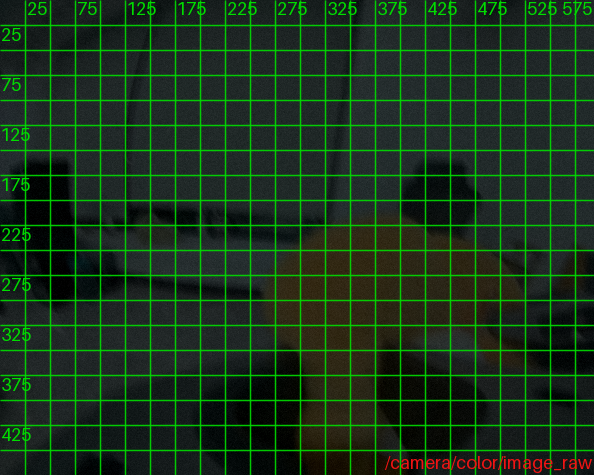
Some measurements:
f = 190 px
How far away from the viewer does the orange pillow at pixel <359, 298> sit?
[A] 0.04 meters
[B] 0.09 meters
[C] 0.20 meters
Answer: B
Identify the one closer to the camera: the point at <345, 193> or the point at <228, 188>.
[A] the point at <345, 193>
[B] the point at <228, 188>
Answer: A
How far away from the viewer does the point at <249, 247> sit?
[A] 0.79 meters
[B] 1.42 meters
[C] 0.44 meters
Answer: B
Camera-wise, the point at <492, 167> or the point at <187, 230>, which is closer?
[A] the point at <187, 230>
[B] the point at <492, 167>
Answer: B
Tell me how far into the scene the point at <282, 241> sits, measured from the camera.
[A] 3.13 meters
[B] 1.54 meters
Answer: B
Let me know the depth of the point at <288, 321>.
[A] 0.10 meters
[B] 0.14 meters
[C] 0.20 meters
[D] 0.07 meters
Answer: A
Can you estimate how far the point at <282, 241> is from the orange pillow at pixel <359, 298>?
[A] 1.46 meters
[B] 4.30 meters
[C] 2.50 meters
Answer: A
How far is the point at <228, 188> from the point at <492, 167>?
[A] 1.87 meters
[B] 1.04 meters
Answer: A
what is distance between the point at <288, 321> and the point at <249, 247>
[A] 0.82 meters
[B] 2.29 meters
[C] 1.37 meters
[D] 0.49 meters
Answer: C
